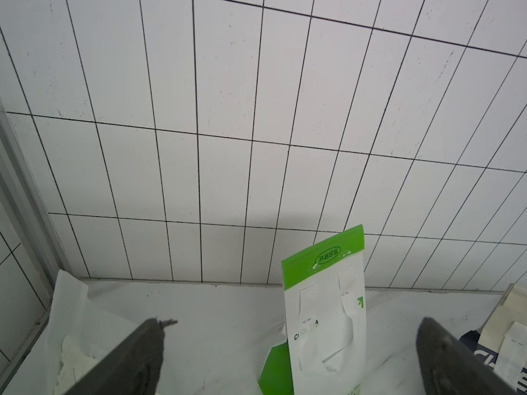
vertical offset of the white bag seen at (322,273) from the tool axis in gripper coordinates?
Down by 0.127 meters.

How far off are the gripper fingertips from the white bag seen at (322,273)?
About 0.204 meters.

